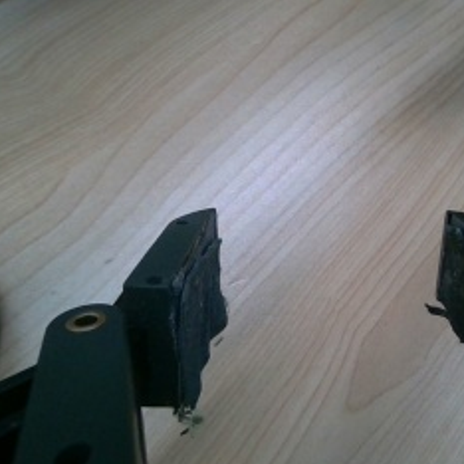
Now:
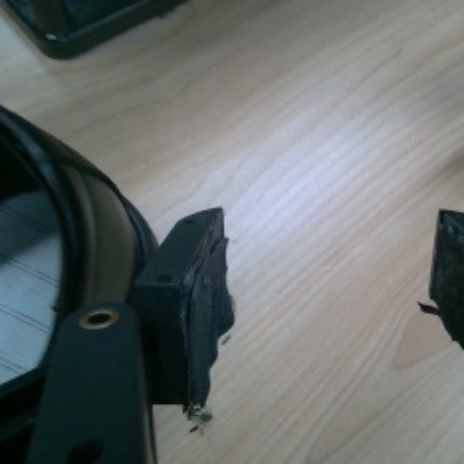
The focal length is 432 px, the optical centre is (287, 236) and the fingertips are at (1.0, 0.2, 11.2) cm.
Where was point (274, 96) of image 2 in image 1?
[159, 61]
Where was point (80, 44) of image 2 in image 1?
out of view
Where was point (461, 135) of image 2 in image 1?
[410, 91]
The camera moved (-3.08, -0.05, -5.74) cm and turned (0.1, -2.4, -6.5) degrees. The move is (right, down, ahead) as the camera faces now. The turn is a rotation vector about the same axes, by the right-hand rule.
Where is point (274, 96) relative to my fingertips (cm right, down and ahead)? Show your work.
In image 1: (159, 61)
Lens distortion: small
Corrected for the turn = (159, 61) rotated by (-0.1, 2.4, 6.5) degrees = (199, 52)
Parallax in x = 199 - 274 = -75 px
Pixels from centre = 199 - 287 = -88 px
Depth = (focal length * move right - pixels from centre * move ahead) / parallax = (432 * (-3.08) - (-88) * (-5.74)) / (-75) = (-1330.56 - 505.12) / (-75) = -1835.68 / (-75) = 24.5 cm
Right of the camera = (x - centre x) * depth / focal length = (274 - 287) * 24.5 / 432 = -0.7 cm
Down from the camera = (y - centre y) * depth / focal length = (96 - 236) * 24.5 / 432 = -7.9 cm
Offset = (right, down, depth) - fingertips = (-0.7, -7.9, 24.5) - (1.0, 0.2, 11.2) = (-1.7, -8.1, 13.3) cm
Between the fingers? no
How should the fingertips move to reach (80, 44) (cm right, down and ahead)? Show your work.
In image 1: out of view, so can't triangulate
Estimated depth ≈ 22.1 cm
Right of the camera = (x - centre x) * depth / focal length = (80 - 287) * 22.1 / 432 = -10.6 cm
Down from the camera = (y - centre y) * depth / focal length = (44 - 236) * 22.1 / 432 = -9.8 cm
Offset = (right, down, depth) - fingertips = (-10.6, -9.8, 22.1) - (1.0, 0.2, 11.2) = (-11.6, -10.0, 10.9) cm
Between the fingers? no
